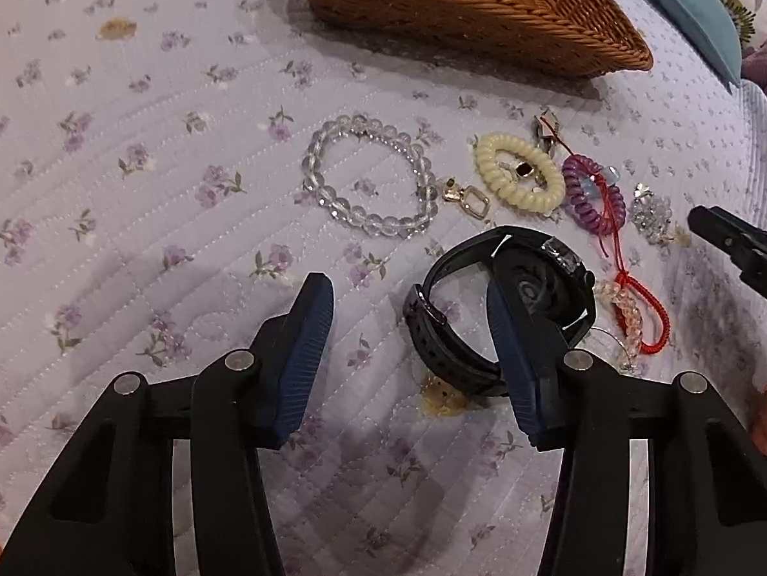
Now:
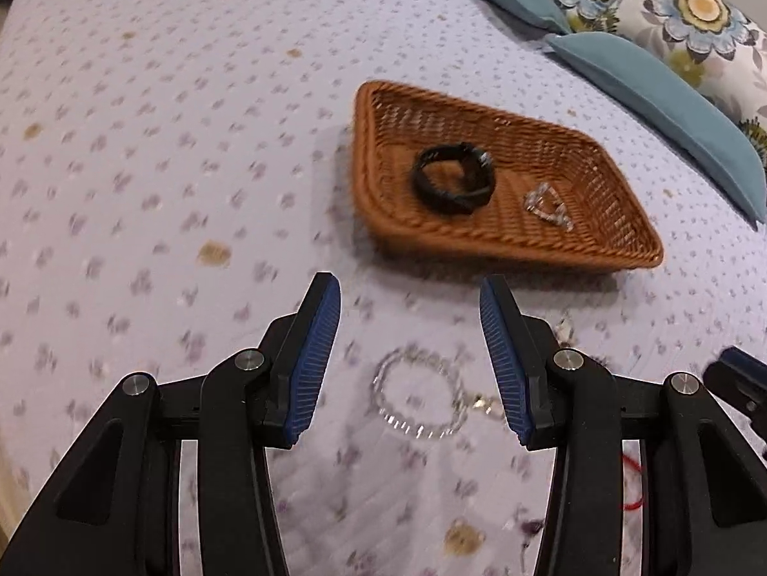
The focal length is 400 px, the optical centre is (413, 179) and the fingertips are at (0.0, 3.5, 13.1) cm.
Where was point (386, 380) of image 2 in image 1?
[324, 158]
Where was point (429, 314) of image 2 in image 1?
[382, 85]
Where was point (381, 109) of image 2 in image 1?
out of view
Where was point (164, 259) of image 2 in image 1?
[58, 44]
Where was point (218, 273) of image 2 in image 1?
[119, 46]
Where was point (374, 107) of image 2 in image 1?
out of view
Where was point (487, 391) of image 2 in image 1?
[461, 181]
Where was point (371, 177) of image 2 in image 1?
out of view
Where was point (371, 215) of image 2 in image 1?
out of view
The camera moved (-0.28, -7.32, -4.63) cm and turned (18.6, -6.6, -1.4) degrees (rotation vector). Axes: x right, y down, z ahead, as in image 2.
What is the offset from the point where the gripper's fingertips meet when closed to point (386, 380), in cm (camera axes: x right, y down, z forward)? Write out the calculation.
Same point in image 1: (324, 158)
Lens distortion: too large to triangulate
Depth ≈ 21.3 cm
Right of the camera ≈ -1.6 cm
Down from the camera ≈ 11.8 cm
Offset = (right, down, depth) - fingertips = (-1.6, 11.8, 21.3) - (0.0, 3.5, 13.1) = (-1.6, 8.3, 8.2) cm
Is that point where the fingertips would close? no
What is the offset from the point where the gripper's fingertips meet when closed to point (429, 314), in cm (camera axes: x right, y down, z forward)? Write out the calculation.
Same point in image 1: (382, 85)
Lens distortion: too large to triangulate
Depth ≈ 26.3 cm
Right of the camera ≈ 1.2 cm
Down from the camera ≈ 9.3 cm
Offset = (right, down, depth) - fingertips = (1.2, 9.3, 26.3) - (0.0, 3.5, 13.1) = (1.2, 5.8, 13.2) cm
Is that point where the fingertips would close? no
